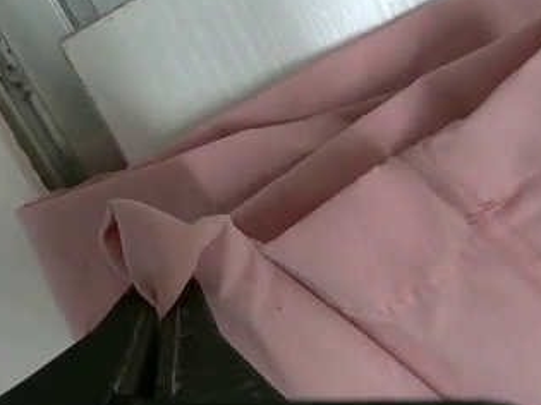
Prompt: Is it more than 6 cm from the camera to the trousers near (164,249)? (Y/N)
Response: Y

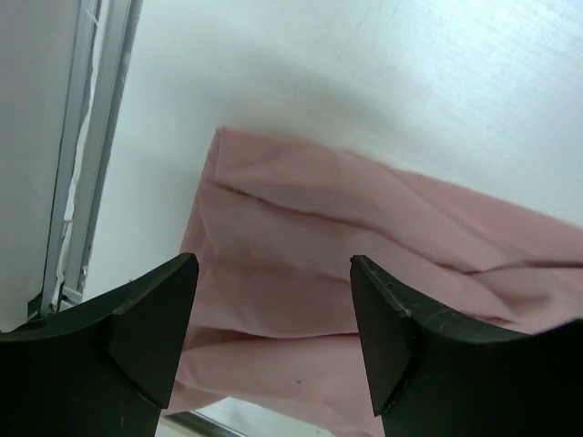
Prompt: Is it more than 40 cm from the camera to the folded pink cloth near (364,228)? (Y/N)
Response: N

